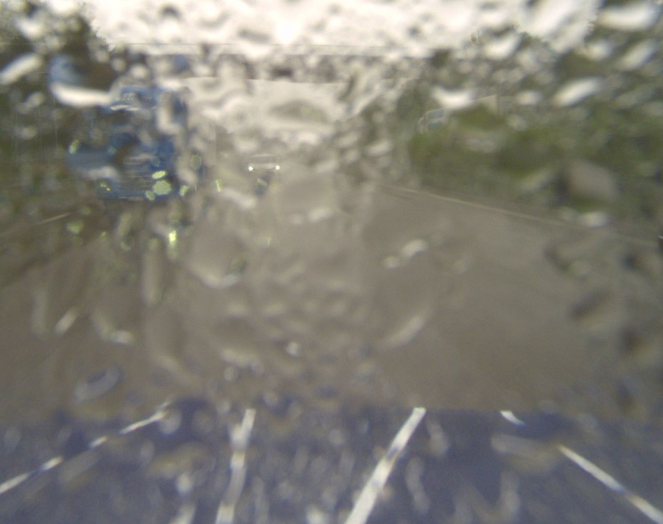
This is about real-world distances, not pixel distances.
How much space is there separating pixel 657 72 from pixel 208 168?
3969cm

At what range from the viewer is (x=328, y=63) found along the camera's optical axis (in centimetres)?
4589

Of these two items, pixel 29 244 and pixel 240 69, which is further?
pixel 240 69

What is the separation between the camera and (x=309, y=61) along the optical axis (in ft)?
148

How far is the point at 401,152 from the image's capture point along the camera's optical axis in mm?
24101

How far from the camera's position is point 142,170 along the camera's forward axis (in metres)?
13.9

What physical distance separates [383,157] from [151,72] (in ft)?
75.6

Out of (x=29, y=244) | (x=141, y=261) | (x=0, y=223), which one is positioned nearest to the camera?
(x=141, y=261)

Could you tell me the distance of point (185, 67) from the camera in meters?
40.8

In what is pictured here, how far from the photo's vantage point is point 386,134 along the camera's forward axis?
36.7 metres

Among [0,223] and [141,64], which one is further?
[141,64]

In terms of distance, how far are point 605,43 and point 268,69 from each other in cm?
3011

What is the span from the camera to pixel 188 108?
1635cm

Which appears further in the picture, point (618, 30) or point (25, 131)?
point (618, 30)

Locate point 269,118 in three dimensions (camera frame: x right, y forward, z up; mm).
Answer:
(-355, 2686, 799)

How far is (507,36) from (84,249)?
81.5m

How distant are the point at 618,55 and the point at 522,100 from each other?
22.0 meters

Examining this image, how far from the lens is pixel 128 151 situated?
13689mm

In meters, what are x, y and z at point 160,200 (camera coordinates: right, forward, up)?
(-5.13, 14.13, 1.77)

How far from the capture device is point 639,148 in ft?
32.9

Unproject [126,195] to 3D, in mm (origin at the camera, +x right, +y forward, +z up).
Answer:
(-6148, 13988, 1899)

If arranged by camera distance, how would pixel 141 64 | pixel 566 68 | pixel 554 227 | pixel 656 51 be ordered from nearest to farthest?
pixel 554 227, pixel 141 64, pixel 656 51, pixel 566 68

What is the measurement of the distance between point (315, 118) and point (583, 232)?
410 centimetres
